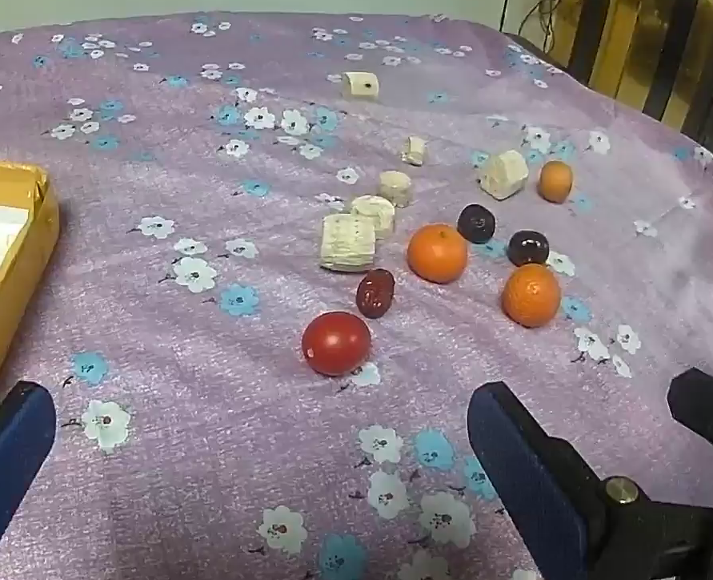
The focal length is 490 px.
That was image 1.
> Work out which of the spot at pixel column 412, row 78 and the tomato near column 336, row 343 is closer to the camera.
The tomato near column 336, row 343.
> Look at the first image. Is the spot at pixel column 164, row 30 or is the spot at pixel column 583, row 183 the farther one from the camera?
The spot at pixel column 164, row 30.
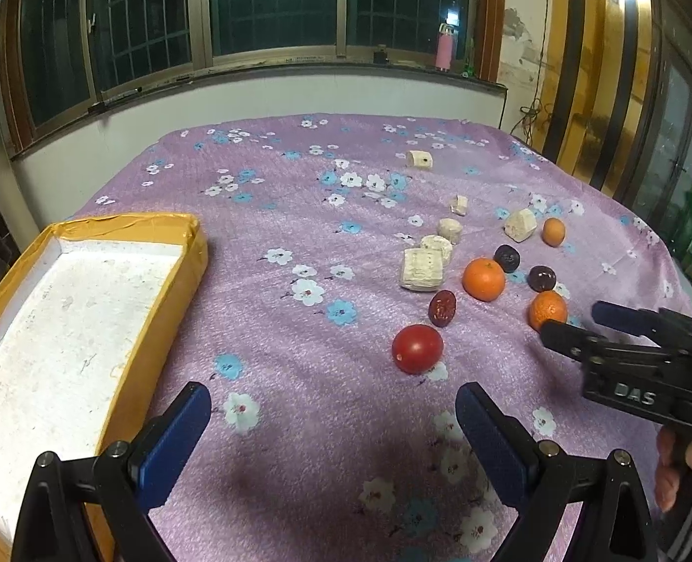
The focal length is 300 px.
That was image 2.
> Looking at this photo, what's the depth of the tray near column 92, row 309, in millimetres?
185mm.
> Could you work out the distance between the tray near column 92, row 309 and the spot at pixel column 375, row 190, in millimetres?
309mm.
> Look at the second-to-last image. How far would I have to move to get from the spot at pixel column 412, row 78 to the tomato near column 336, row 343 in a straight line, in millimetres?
372mm.
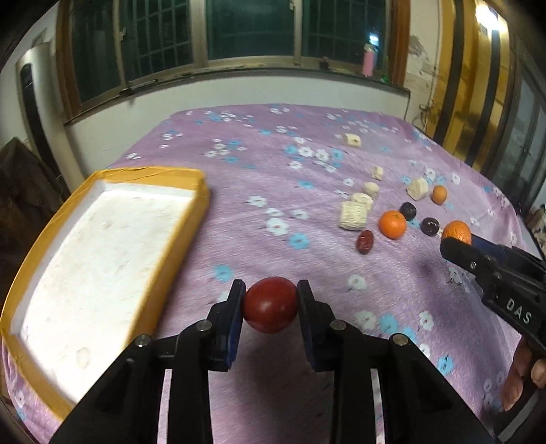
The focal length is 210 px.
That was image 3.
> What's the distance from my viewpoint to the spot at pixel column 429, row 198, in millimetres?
269mm.
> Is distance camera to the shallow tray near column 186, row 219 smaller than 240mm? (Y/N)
Y.
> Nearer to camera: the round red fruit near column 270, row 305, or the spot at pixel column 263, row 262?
The round red fruit near column 270, row 305.
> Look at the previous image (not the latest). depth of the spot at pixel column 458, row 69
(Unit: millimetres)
1018mm.
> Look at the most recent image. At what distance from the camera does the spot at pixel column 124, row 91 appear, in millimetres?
880mm.
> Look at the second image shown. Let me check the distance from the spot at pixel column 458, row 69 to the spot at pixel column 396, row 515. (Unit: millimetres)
1455mm.
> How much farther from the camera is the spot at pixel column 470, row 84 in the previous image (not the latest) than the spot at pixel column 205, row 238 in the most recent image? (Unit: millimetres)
821mm.
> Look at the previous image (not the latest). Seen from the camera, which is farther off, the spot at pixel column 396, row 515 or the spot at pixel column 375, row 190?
The spot at pixel column 375, row 190.
